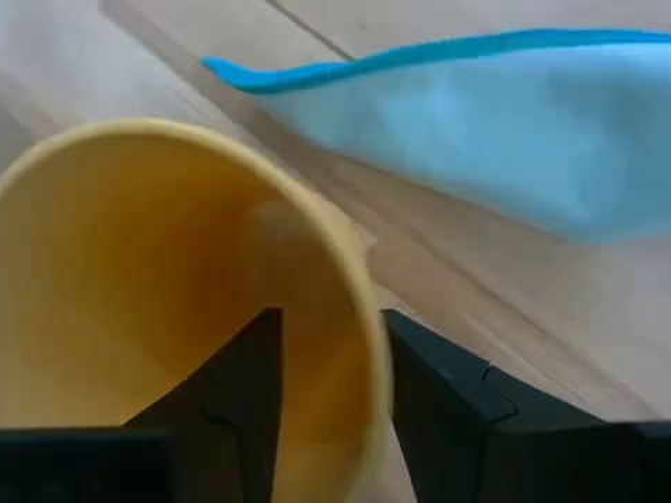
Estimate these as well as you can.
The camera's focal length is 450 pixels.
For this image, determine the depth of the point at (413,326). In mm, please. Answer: 98 mm
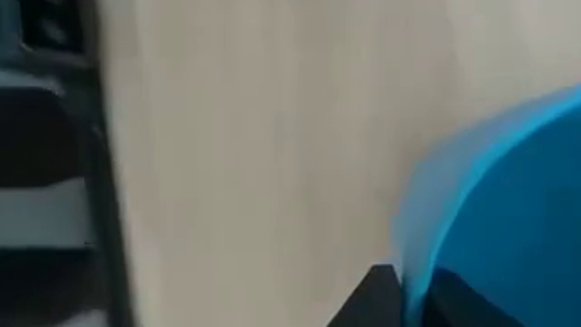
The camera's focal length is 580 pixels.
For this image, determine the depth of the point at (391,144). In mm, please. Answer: 240 mm
